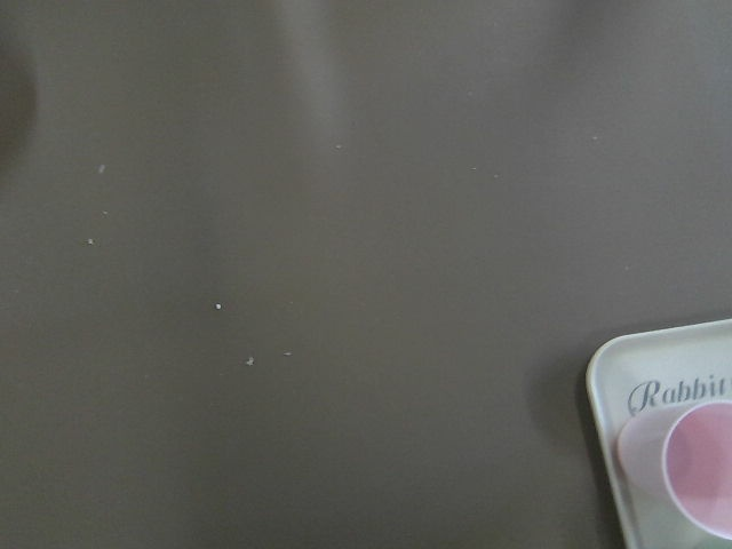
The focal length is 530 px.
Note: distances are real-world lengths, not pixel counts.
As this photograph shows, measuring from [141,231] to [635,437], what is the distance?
15.60 inches

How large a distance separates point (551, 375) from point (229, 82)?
343mm

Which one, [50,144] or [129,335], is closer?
[129,335]

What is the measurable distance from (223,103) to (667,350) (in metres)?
0.392

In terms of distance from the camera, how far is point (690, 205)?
41.2cm

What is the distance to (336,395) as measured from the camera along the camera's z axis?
38.7 centimetres

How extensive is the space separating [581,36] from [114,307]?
433 millimetres

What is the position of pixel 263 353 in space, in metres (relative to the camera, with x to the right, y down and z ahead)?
(-0.076, 0.056, 0.393)

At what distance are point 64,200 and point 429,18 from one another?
33.2cm

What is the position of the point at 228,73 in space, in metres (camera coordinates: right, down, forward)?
(-0.114, -0.168, 0.439)

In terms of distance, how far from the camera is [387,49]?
0.442 metres

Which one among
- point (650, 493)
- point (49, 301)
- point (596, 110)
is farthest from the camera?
point (596, 110)

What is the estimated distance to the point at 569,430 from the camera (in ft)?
1.247

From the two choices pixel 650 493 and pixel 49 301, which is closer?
pixel 650 493

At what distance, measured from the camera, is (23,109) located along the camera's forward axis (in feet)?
1.427

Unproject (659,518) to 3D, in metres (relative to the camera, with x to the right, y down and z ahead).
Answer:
(0.203, 0.167, 0.366)

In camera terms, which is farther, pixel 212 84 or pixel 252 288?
pixel 212 84

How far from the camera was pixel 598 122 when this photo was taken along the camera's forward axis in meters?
0.427

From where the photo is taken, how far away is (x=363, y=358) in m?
0.392

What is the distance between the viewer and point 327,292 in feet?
1.319

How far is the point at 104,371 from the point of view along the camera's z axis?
1.287 ft

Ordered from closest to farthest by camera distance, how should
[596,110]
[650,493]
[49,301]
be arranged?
[650,493], [49,301], [596,110]

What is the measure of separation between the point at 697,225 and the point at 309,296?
30.3 centimetres
